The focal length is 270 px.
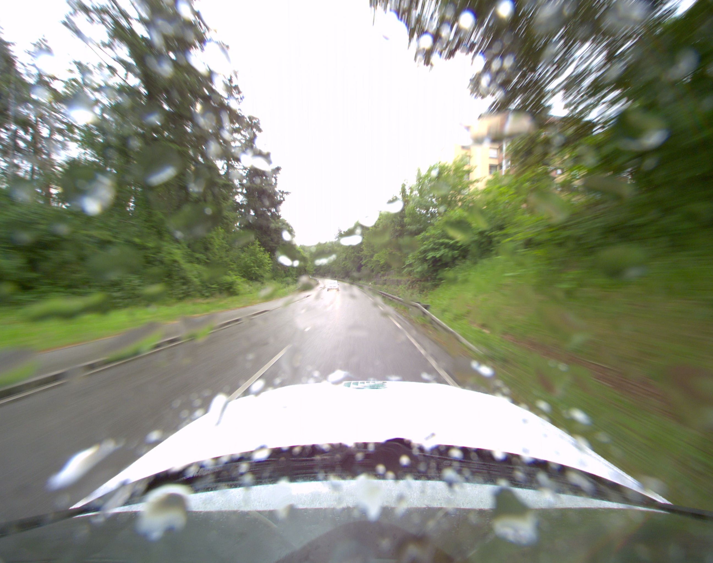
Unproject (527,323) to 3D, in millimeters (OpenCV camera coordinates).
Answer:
(3983, 1039, 6403)

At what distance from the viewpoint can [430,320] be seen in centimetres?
803

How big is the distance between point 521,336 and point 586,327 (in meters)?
1.40

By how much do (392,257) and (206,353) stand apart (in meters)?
29.5

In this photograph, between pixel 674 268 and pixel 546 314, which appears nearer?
pixel 674 268

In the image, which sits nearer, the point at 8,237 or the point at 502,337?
the point at 502,337

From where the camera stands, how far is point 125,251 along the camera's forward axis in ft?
50.6

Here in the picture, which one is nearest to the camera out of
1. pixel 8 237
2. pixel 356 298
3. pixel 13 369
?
pixel 13 369

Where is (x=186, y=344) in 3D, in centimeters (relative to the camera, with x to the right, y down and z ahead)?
(-462, 168, 706)

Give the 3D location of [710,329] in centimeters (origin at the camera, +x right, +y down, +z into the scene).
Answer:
(475, 67, 363)

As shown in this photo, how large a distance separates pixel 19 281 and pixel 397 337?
1504 cm

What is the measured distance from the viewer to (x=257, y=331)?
865 centimetres

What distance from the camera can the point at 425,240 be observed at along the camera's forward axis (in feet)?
60.7

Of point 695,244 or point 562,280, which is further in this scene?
point 562,280

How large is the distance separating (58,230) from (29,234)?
2.91 ft

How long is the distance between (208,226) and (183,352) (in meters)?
25.2

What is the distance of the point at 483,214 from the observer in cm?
1380

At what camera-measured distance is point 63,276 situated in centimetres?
1188

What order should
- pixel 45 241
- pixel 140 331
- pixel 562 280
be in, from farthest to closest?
1. pixel 45 241
2. pixel 140 331
3. pixel 562 280

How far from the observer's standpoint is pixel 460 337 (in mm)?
5876

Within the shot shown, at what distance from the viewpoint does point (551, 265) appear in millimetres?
8013

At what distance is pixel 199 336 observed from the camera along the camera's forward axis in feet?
26.4

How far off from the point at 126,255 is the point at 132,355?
1348 cm
